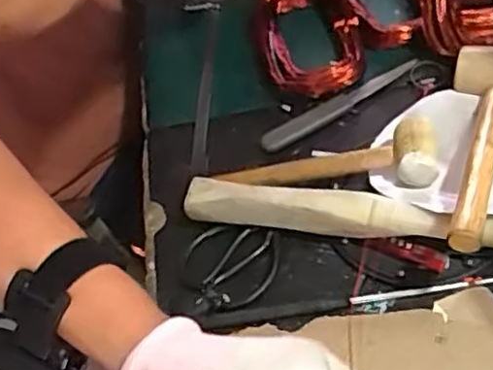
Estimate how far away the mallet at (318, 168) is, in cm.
70.3
